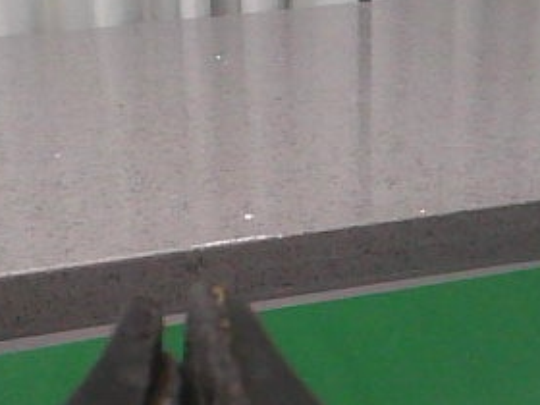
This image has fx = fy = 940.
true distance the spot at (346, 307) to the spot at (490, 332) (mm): 78
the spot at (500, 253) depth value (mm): 631
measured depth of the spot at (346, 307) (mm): 544
